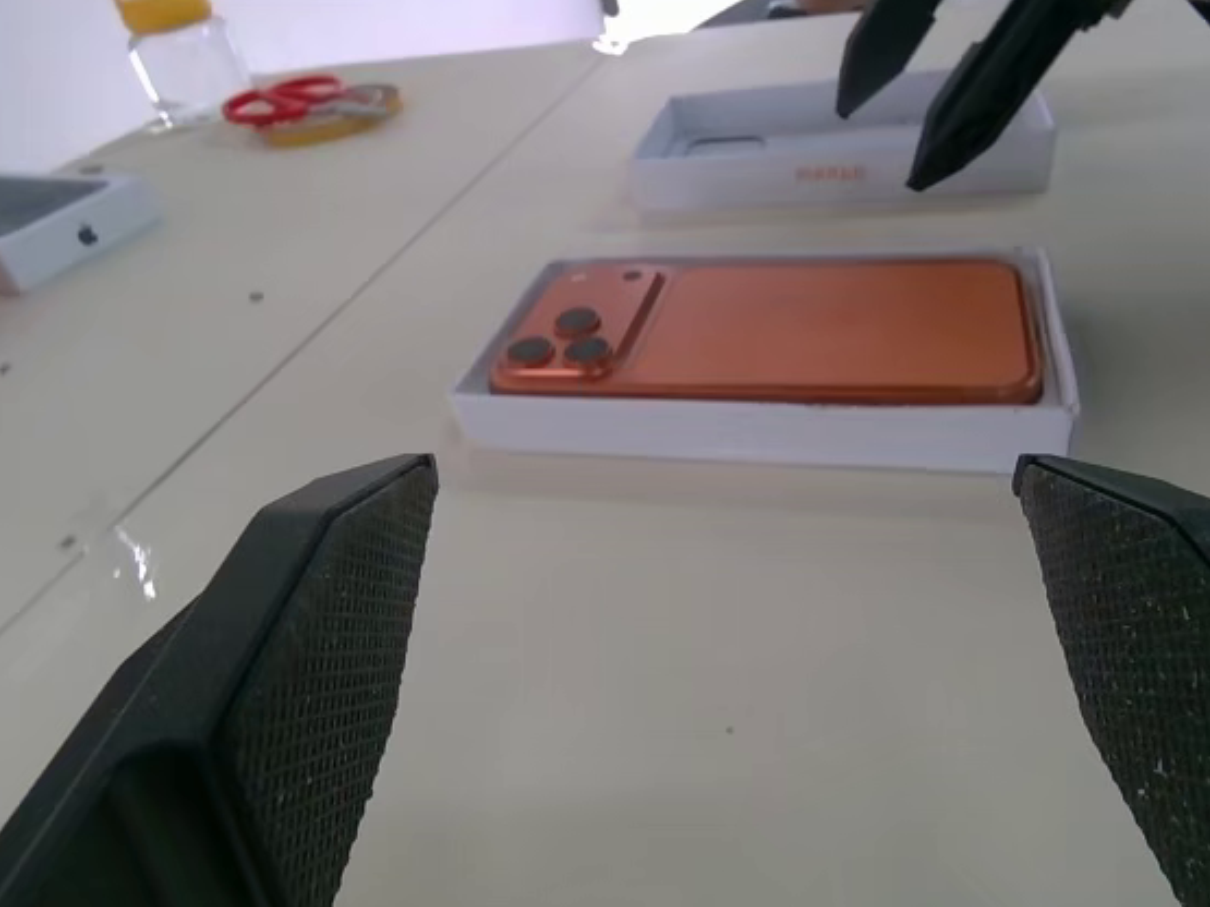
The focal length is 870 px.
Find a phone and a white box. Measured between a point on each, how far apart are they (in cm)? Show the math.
Phone: pixel (936, 328), depth ≈ 25.3 cm
White box: pixel (698, 430), depth ≈ 25.3 cm
Gap across the image ≈ 7.6 cm
Depth gap = 25.3 - 25.3 = 0.0 cm
Straight-line distance = √(gap across the image² + depth gap²) = √(7.6² + 0.0²) = 7.6 cm
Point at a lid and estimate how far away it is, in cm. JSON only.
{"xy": [164, 9], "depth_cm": 65.6}
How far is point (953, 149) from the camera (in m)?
0.310
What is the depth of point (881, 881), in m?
0.147
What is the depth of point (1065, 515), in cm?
9.1
